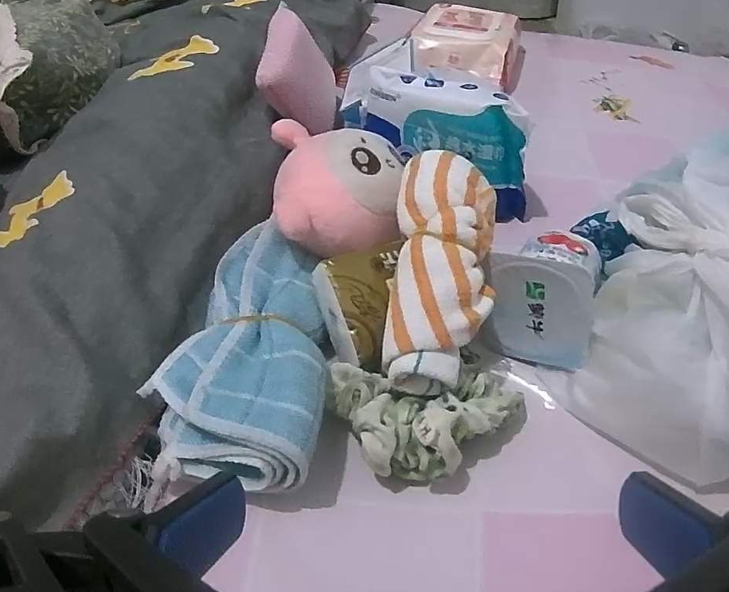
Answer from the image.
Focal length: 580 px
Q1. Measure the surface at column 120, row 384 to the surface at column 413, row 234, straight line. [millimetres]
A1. 163 millimeters.

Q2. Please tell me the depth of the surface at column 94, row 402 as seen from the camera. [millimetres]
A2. 236 millimeters.

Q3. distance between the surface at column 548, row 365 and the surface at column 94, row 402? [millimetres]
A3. 236 millimeters.

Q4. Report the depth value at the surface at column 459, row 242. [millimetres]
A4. 286 millimeters.

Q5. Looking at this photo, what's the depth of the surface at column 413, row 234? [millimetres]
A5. 297 millimeters.

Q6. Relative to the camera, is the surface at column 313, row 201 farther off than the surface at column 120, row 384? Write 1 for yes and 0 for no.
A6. 1

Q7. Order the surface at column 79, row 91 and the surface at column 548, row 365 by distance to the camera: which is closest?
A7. The surface at column 548, row 365.

